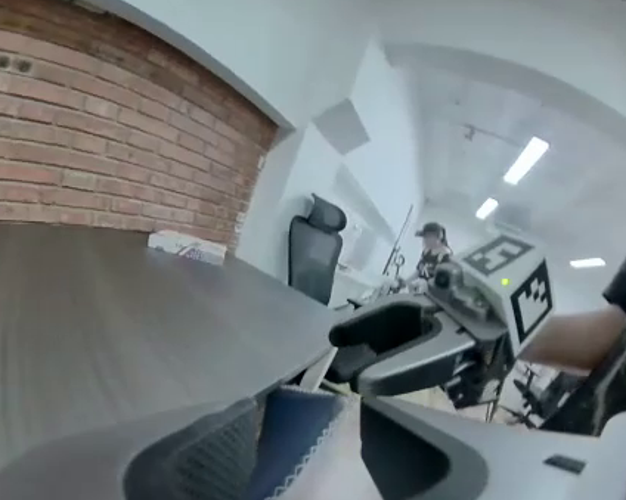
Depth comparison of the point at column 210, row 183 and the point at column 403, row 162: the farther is the point at column 403, row 162.
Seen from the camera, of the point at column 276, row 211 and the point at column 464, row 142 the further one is the point at column 464, row 142.
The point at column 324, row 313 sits 25.7 in from the camera.
